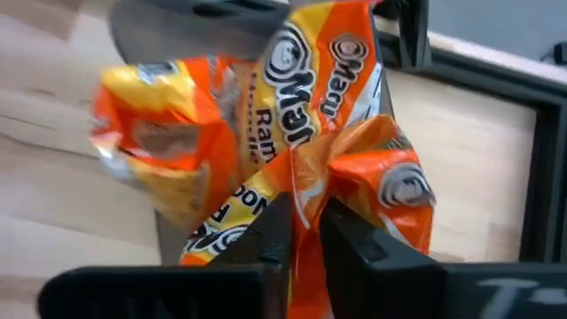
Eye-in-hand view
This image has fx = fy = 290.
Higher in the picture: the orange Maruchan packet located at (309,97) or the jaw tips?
In the picture, the orange Maruchan packet located at (309,97) appears higher than the jaw tips.
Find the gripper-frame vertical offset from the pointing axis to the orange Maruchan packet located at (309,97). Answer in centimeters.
Move the gripper 3.8 cm up.
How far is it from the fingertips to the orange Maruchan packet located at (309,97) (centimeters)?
4.2 cm, roughly.
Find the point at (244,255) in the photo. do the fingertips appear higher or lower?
In the photo, the fingertips appear higher than the point at (244,255).
